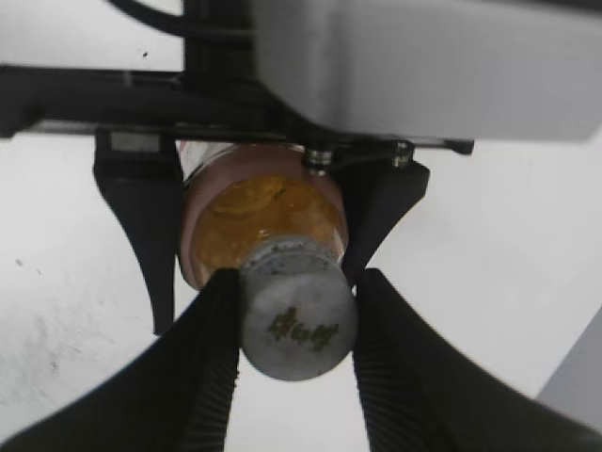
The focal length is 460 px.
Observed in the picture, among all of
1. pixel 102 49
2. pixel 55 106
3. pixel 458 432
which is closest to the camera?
pixel 458 432

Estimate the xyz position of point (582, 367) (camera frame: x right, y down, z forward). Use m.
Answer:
(0.270, 0.154, 0.449)

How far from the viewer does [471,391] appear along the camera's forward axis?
6.9 centimetres

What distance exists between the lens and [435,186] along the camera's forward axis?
0.353 meters

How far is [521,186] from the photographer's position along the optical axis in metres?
0.372

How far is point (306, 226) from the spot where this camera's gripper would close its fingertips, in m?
0.023

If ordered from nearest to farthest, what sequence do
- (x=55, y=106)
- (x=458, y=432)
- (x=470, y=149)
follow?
(x=458, y=432) → (x=55, y=106) → (x=470, y=149)

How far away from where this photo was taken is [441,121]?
0.226ft

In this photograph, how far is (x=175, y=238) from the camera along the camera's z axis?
133mm

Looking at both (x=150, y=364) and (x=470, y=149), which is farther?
(x=470, y=149)

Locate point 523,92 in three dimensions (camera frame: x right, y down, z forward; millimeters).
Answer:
(33, -17, 69)

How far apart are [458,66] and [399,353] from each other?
0.156 feet

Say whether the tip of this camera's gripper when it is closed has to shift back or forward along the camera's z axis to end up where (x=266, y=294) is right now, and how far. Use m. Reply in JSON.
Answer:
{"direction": "back", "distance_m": 0.025}

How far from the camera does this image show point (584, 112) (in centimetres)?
7.5

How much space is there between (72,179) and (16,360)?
0.425 feet

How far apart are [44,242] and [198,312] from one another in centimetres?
24.6

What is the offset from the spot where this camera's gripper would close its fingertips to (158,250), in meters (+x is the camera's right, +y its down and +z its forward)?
(-0.041, -0.013, 0.013)

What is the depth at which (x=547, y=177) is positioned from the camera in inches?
14.80

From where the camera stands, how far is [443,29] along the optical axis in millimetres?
60

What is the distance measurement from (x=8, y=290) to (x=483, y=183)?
342 mm

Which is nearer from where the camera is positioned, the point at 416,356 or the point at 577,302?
the point at 416,356

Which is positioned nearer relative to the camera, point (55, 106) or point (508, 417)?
point (508, 417)

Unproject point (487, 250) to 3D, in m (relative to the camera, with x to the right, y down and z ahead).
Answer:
(0.151, 0.034, 0.381)

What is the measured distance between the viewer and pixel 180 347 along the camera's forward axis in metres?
0.082

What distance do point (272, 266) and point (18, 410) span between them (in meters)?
0.315

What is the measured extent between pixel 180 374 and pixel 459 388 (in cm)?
4.3

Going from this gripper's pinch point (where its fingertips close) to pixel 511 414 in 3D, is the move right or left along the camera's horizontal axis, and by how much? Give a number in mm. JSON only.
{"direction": "right", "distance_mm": 29}
